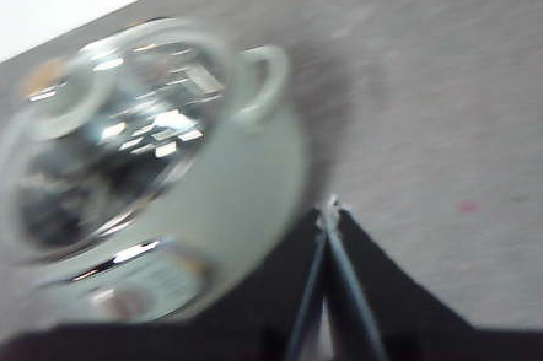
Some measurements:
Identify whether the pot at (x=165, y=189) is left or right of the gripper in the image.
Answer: left
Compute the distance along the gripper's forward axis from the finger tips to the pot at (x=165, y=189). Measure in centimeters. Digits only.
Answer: 20.1
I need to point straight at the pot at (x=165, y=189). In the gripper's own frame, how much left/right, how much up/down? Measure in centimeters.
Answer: left: 10.8, down: 10.4
